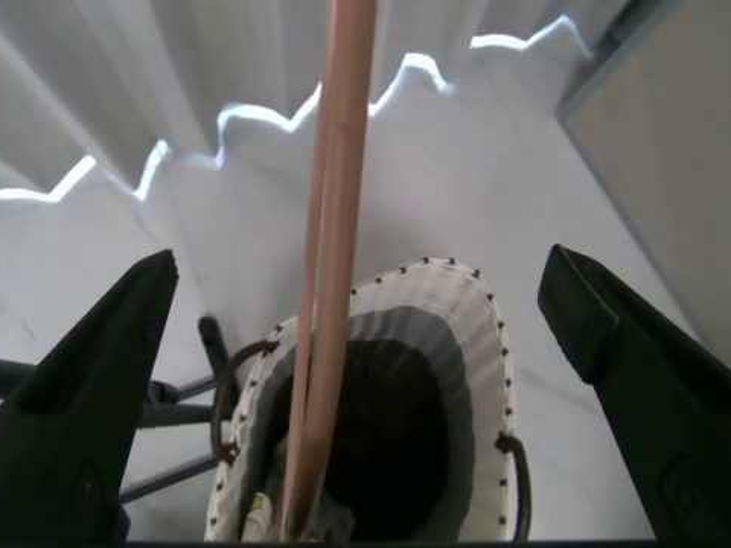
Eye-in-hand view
### Check: the spot at pixel (x=469, y=468) nearer than 900 mm to camera? Return a boolean.
true

### Estimate the camera's range to the spot at pixel (x=192, y=78).
841 mm.

### Depth estimate for the spot at pixel (x=558, y=159), please.
Roughly 1194 mm.

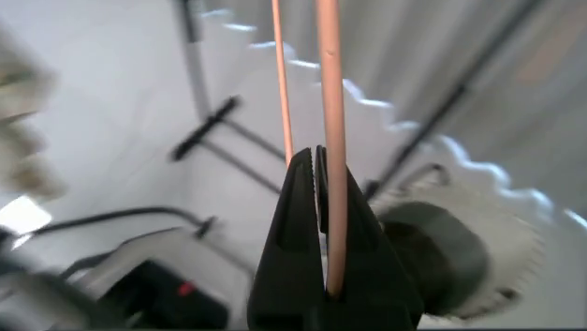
### Check: the spot at pixel (x=70, y=134) nearer than 600 mm to camera? Return a boolean.
false

### Estimate the camera's range to the spot at pixel (x=432, y=306).
927 mm.

### Depth estimate for the spot at pixel (x=579, y=287), please.
Roughly 1194 mm.

